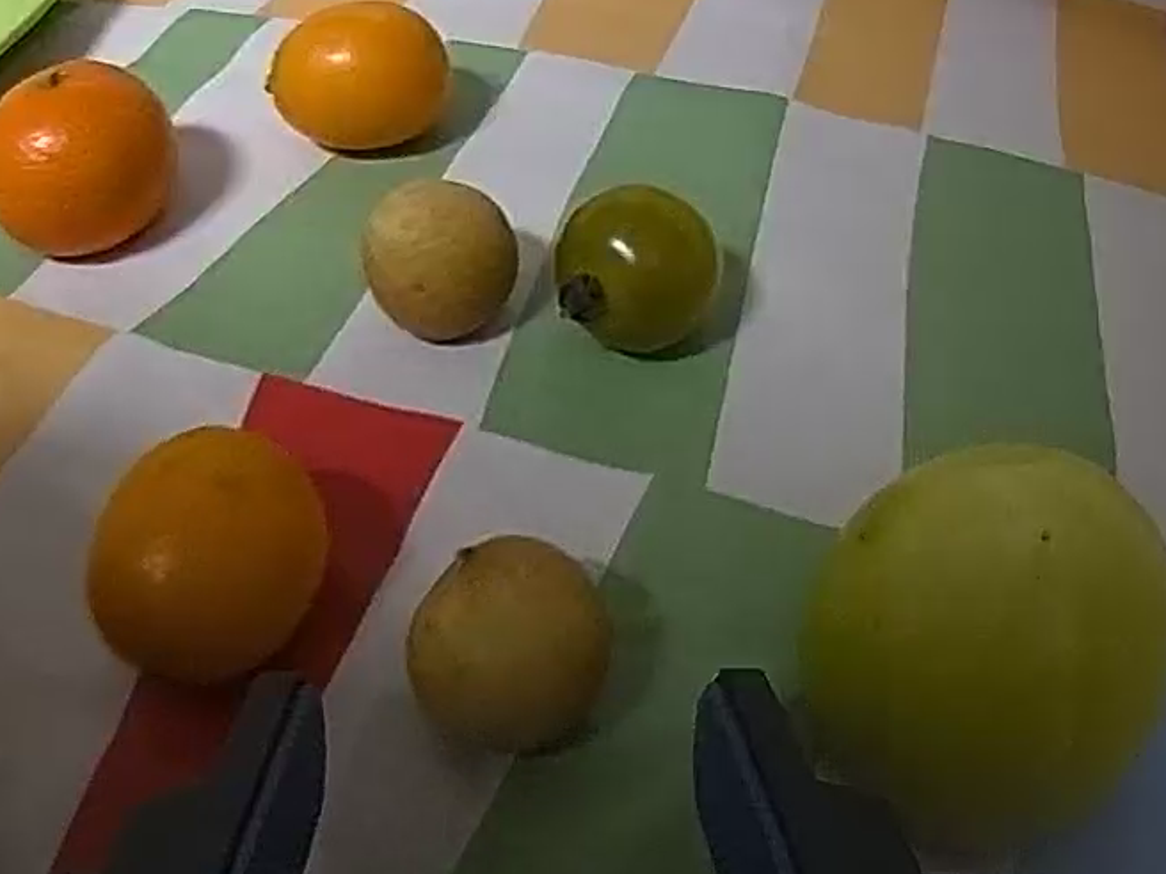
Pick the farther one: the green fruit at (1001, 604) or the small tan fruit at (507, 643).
The more distant is the small tan fruit.
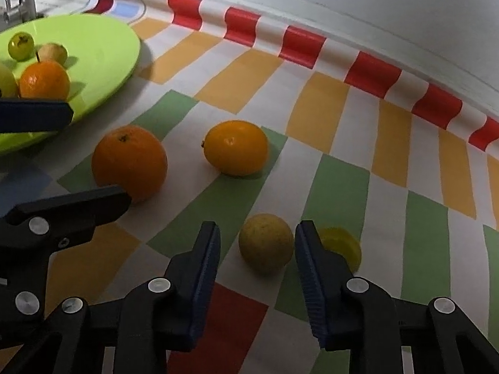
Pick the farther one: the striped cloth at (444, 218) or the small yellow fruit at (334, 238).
The more distant is the striped cloth.
